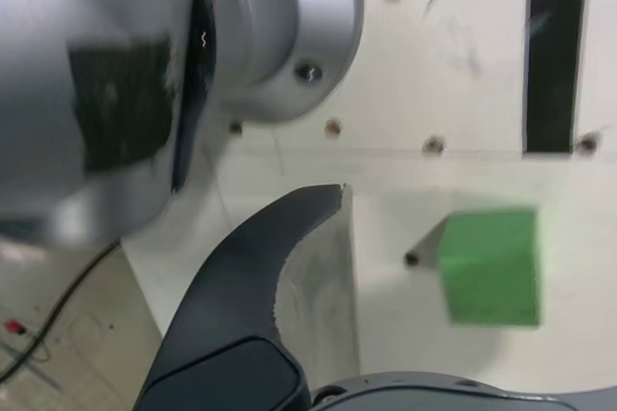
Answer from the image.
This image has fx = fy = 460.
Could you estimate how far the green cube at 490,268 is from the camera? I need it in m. Roughly 0.19 meters
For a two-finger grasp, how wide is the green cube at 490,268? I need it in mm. Roughly 41 millimeters
